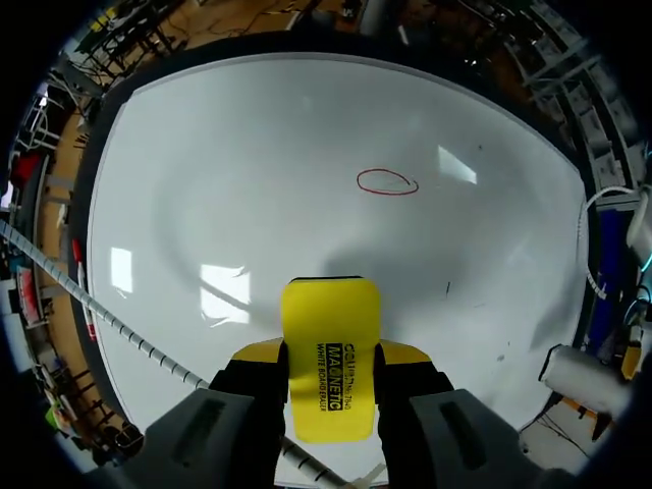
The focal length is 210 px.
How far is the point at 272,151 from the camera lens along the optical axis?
16.4 centimetres

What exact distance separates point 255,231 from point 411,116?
179 mm

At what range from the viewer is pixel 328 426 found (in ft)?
0.29

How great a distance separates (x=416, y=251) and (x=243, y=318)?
0.508 ft

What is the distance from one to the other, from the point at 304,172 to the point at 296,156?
0.02 meters

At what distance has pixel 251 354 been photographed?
3.20 inches

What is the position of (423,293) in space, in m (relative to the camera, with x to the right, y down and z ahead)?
(0.079, 0.038, 0.171)

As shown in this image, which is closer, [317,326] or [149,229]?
[317,326]

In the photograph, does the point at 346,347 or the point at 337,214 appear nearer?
the point at 346,347

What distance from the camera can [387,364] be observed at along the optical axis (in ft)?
0.26

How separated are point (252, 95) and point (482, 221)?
0.854 feet

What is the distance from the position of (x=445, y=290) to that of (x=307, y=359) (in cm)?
14.0

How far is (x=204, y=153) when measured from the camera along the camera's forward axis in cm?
16.1

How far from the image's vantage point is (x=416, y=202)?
6.68 inches

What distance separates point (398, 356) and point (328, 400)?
0.04m

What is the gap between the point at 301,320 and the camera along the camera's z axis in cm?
9.5

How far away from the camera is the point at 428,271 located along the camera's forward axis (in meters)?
0.17

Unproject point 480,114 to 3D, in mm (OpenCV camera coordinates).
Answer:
(179, -162, 173)

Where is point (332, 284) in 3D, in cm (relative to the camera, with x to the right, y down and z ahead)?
(0.1, 1.6, 9.7)

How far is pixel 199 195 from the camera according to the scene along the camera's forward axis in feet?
0.53

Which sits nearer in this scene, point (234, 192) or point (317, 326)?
point (317, 326)
